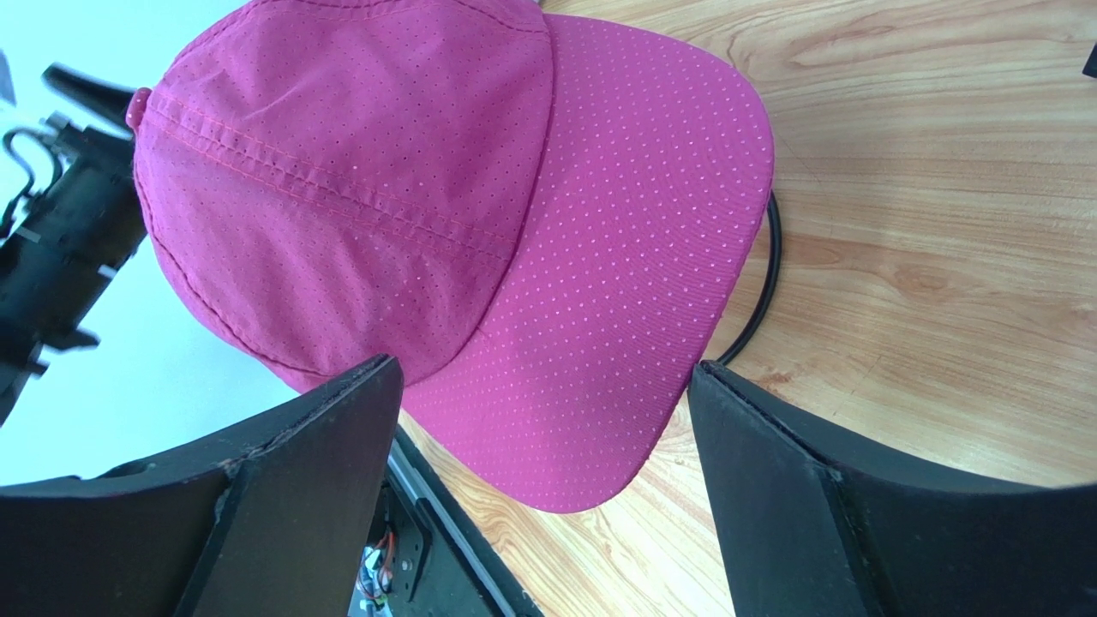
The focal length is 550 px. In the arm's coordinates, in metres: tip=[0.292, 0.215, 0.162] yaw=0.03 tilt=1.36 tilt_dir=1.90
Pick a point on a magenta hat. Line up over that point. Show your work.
Magenta hat: pixel (425, 218)
Going straight down, the gripper lands at: (829, 411)
Error right in the picture ≈ -0.026 m
Error up in the picture ≈ 0.048 m
Picture right, in the arm's axes = (cos(yaw), sin(yaw)) = (cos(0.03), sin(0.03)) = (1.000, 0.030)
Picture up, in the arm's axes = (-sin(yaw), cos(yaw)) = (-0.030, 1.000)
Move = error right × picture right + error up × picture up = -0.026 × (1.000, 0.030) + 0.048 × (-0.030, 1.000) = (-0.027, 0.047) m
New position = tip + move = (0.292, 0.215) + (-0.027, 0.047) = (0.265, 0.262) m
Distance to move = √((-0.027)² + 0.047²) = 0.054 m
Lined up already (within 0.02 m)? 0.054 ≥ 0.02, so no
